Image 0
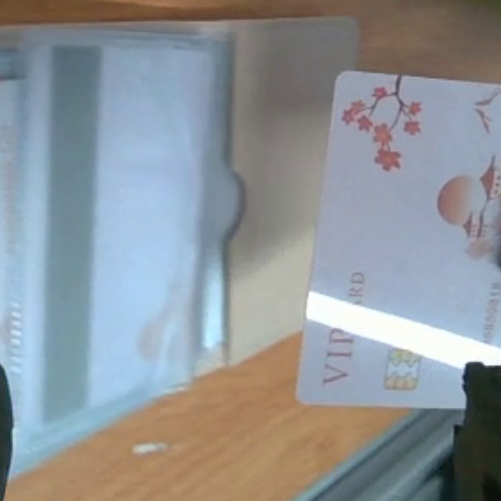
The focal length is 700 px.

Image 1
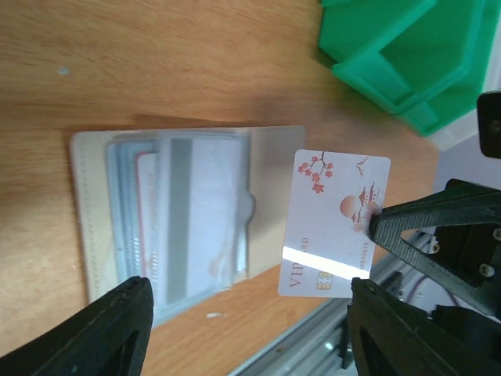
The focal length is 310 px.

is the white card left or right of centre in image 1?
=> right
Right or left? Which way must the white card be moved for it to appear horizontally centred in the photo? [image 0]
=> left
